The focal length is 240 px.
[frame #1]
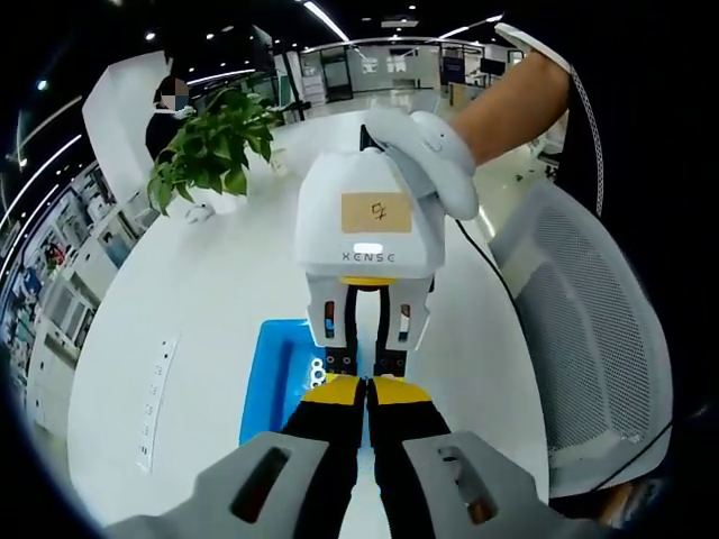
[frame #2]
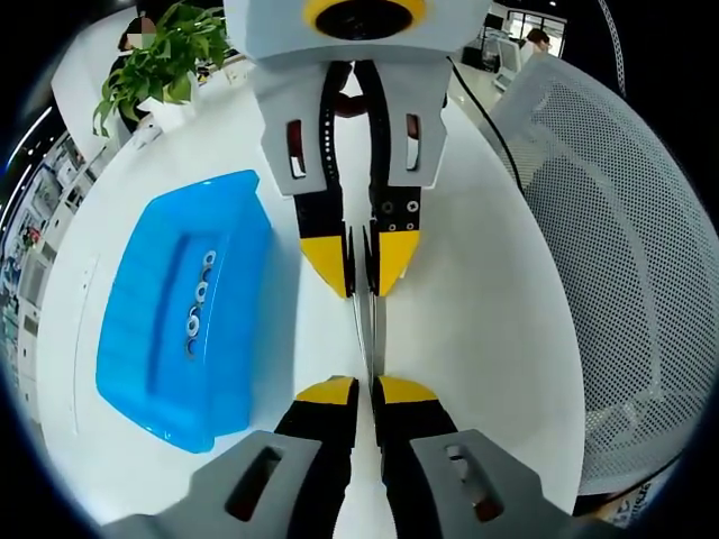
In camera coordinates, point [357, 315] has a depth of 142mm.
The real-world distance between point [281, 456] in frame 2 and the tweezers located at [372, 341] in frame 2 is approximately 90mm.
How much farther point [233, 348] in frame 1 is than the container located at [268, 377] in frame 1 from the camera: 55mm.
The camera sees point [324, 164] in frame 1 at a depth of 97mm.
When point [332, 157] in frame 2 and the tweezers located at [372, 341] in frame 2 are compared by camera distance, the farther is the tweezers located at [372, 341] in frame 2.
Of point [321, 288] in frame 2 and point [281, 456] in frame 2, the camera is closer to point [281, 456] in frame 2.
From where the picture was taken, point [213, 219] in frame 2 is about 164mm away.
